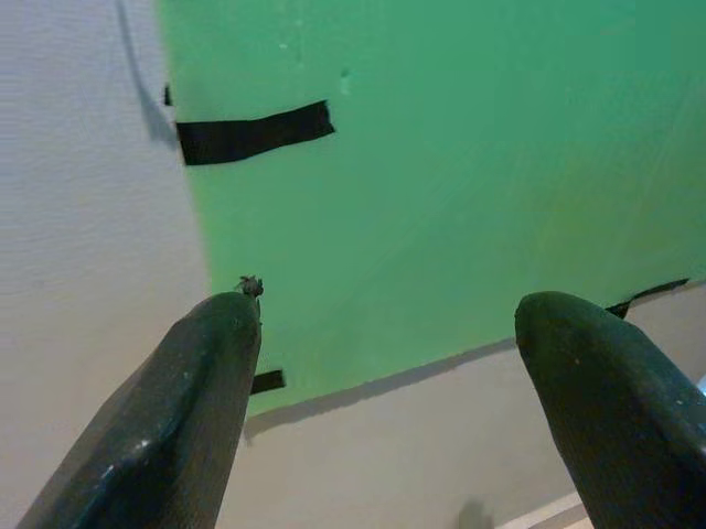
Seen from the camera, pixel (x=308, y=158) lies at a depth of 22.9 centimetres.
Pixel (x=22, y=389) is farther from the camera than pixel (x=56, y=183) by 5.3 centimetres.
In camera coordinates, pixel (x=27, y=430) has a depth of 27.5 centimetres.
